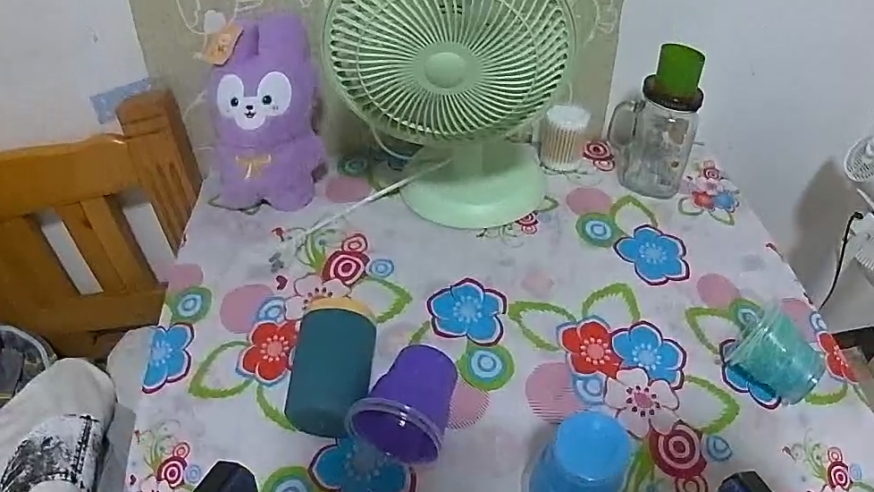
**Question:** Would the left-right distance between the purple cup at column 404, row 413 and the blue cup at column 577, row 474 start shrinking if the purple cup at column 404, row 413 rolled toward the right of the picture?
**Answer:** yes

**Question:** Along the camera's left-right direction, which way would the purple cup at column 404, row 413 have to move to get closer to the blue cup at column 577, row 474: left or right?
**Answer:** right

